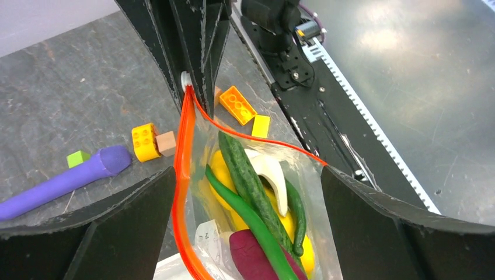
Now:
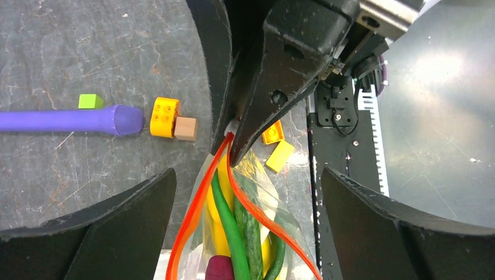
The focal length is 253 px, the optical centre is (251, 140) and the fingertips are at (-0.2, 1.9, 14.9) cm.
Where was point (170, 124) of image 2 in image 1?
[152, 144]
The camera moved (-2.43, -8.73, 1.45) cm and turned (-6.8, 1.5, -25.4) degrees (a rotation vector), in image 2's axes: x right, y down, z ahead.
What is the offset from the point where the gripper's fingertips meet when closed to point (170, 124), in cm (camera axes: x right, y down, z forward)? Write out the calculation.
Match in image 1: (152, 144)
Lens distortion: small
Corrected for the turn = (152, 144) rotated by (6.8, -1.5, 25.4) degrees = (158, 69)
Disparity in y = 69 − 124 = -55 px
Pixels from centre = 69 − 140 = -71 px
Depth = (focal length × move down − pixels from centre × move ahead) ÷ disparity = (253 × (-8.73) − (-71) × 1.45) ÷ (-55) = (-2208.69 − (-102.95)) ÷ (-55) = -2105.74 ÷ (-55) = 38.3 cm
Right of the camera = (x − centre x) × depth ÷ focal length = (170 − 251) × 38.3 ÷ 253 = -12.3 cm
Down from the camera = (y − centre y) × depth ÷ focal length = (124 − 140) × 38.3 ÷ 253 = -2.4 cm
Offset = (right, down, depth) − fingertips = (-12.3, -2.4, 38.3) − (-0.2, 1.9, 14.9) = (-12.1, -4.3, 23.4) cm
Would the fingertips close on that exact spot? no
